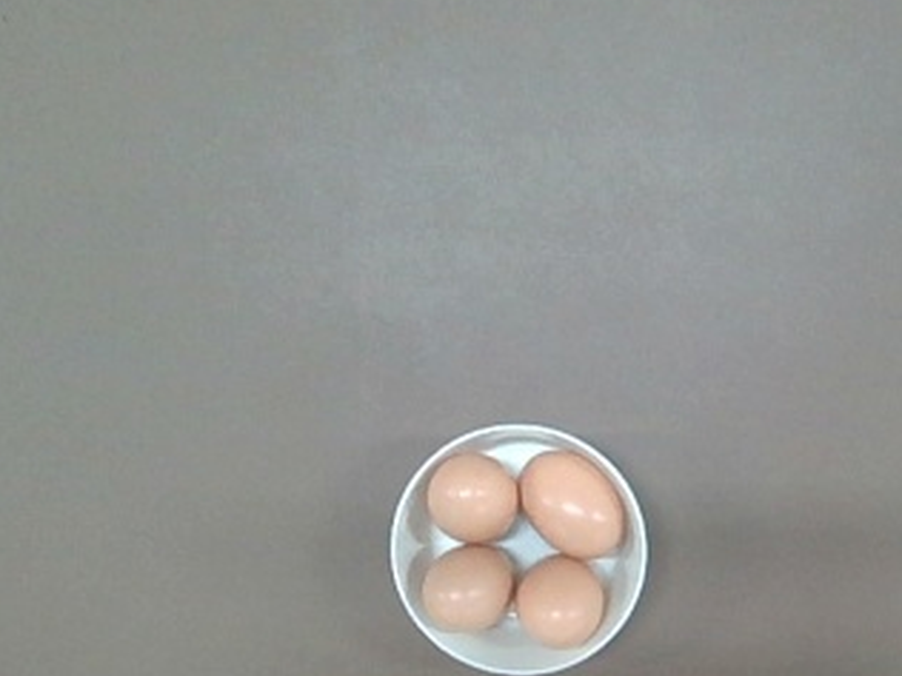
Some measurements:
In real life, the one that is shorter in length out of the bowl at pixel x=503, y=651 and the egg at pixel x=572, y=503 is the egg.
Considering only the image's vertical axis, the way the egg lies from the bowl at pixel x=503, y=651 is up.
